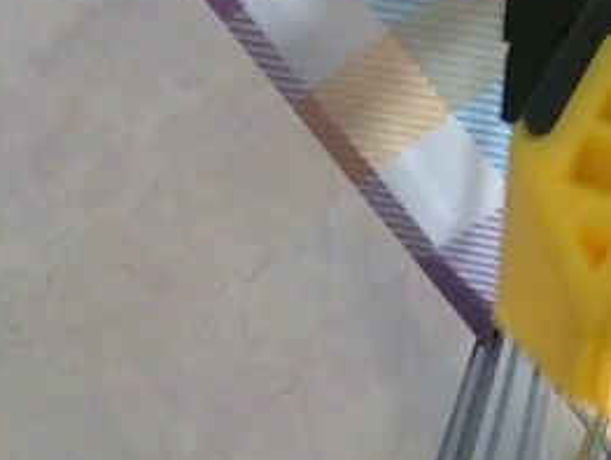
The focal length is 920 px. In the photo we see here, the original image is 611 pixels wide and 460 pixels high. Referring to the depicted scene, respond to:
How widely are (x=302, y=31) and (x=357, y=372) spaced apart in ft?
1.023

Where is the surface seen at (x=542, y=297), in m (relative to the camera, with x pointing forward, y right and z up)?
(0.125, 0.033, -0.009)

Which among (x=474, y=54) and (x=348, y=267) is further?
(x=474, y=54)

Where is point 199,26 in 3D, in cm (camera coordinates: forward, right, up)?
(67.2, -7.4, 14.7)

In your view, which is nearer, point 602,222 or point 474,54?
point 602,222

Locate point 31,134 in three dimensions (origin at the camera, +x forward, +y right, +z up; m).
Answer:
(0.488, -0.137, 0.049)

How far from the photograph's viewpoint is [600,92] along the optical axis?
5.26 inches

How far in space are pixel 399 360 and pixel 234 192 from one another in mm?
163

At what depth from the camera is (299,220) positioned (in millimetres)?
633

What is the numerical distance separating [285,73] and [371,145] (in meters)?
0.095

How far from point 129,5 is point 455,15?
25.4cm

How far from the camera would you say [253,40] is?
2.564ft

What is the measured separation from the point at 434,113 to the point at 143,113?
278 mm

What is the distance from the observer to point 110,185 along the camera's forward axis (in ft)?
1.682

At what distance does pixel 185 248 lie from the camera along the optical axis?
1.737 feet

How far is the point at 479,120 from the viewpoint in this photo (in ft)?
2.442

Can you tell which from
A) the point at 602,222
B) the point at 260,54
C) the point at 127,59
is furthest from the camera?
the point at 260,54

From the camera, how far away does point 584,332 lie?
11.2cm

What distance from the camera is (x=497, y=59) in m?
0.719

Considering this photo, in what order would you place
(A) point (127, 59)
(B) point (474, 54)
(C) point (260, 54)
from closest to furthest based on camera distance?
(A) point (127, 59) < (B) point (474, 54) < (C) point (260, 54)

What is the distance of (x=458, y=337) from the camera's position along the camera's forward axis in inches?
28.14

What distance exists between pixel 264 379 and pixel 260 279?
7.0cm

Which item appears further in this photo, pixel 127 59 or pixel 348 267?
pixel 348 267
